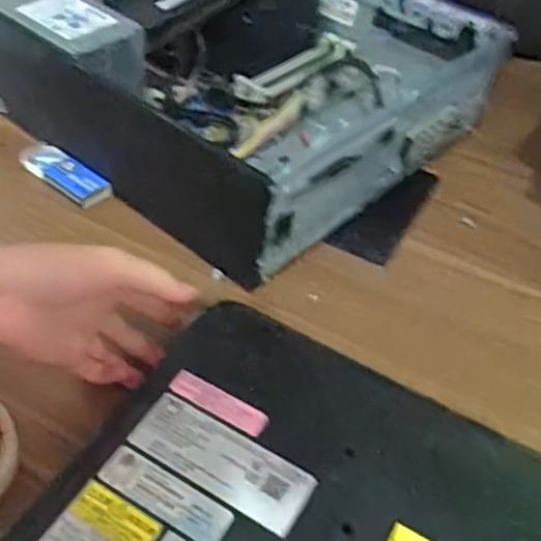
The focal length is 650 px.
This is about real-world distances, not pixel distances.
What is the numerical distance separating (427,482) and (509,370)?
0.495ft

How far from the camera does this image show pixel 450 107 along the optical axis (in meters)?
0.580

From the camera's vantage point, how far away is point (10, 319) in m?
0.317

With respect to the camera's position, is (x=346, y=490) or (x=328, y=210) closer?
(x=346, y=490)

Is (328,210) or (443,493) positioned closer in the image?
(443,493)

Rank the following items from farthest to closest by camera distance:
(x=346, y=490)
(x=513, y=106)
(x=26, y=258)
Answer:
(x=513, y=106) > (x=346, y=490) > (x=26, y=258)

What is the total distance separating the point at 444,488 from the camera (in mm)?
354

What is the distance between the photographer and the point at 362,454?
1.183 ft

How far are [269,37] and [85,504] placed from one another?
1.698 ft

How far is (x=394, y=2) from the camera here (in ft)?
2.251

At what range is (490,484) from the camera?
359 millimetres

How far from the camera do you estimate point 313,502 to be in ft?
1.099

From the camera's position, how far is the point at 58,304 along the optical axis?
327 mm

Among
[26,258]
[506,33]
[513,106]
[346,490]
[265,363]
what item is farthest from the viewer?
[513,106]

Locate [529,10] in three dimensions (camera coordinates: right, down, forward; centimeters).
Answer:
(25.1, -25.2, 70.9)

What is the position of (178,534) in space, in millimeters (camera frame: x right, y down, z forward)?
(-46, 132, 311)

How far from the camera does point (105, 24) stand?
551 mm

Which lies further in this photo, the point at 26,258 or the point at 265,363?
the point at 265,363

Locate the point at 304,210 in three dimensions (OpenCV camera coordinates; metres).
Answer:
(0.024, -0.045, 0.521)

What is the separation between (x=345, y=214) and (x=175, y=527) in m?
0.310

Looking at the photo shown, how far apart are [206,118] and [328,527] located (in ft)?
1.266

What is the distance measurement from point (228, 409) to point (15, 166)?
32.4cm

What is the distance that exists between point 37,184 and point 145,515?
13.24 inches
